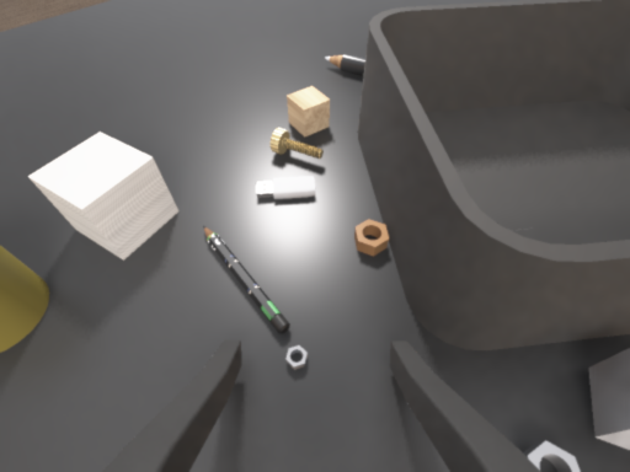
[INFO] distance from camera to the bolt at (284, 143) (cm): 26.7
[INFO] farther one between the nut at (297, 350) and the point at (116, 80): point at (116, 80)
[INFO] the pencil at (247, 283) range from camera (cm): 19.6
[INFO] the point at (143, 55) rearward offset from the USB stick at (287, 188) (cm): 13.9
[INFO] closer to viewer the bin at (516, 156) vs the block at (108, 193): block
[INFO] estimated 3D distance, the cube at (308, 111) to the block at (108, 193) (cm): 15.7
